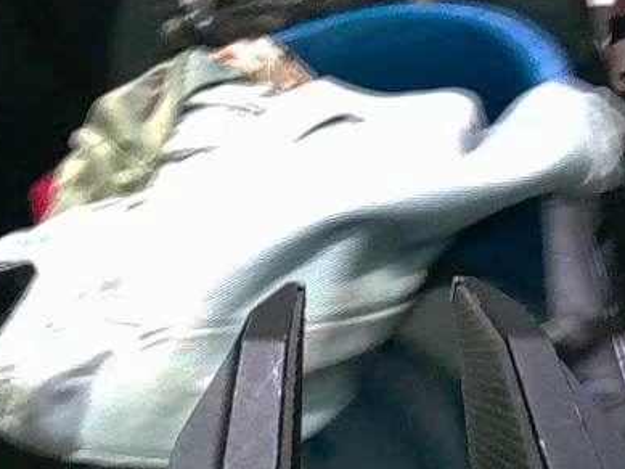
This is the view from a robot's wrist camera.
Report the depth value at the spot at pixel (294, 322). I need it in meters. ~0.094 m
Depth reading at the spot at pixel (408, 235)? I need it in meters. ~0.225 m
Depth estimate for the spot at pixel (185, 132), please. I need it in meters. ~0.417 m
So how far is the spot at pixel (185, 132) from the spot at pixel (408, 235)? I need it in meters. ~0.233 m
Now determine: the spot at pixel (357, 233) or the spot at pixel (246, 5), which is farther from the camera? the spot at pixel (246, 5)
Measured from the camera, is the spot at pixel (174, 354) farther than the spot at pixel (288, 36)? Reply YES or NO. NO
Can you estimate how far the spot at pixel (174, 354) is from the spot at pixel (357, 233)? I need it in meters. ~0.073 m
